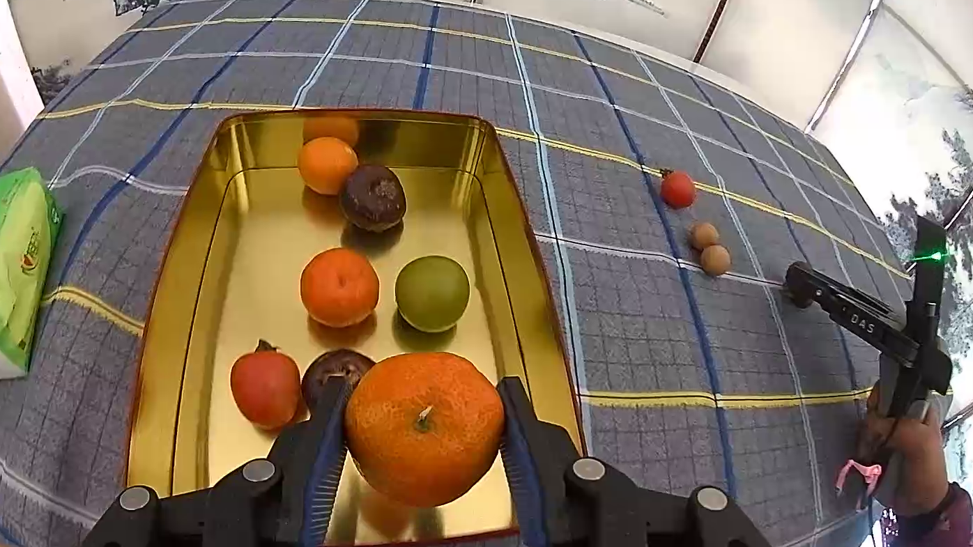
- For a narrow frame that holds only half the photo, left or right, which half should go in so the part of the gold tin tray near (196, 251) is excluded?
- Right
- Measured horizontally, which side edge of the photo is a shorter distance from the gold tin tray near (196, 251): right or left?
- Left
